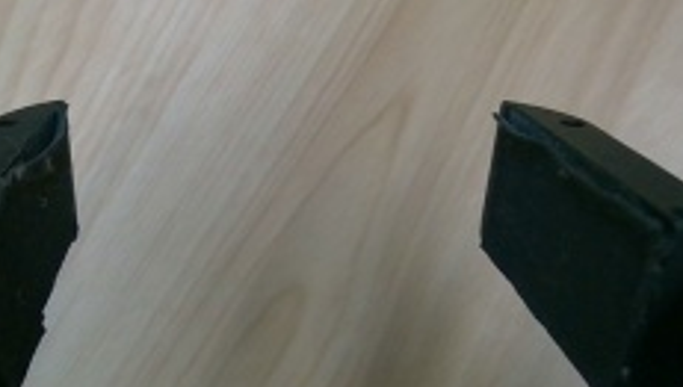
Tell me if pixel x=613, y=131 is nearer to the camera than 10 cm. No
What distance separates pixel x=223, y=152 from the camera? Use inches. Roughly 5.8 in from the viewpoint.
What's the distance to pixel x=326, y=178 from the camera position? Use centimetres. 14.5 cm.
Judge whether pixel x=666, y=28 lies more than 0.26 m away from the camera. No
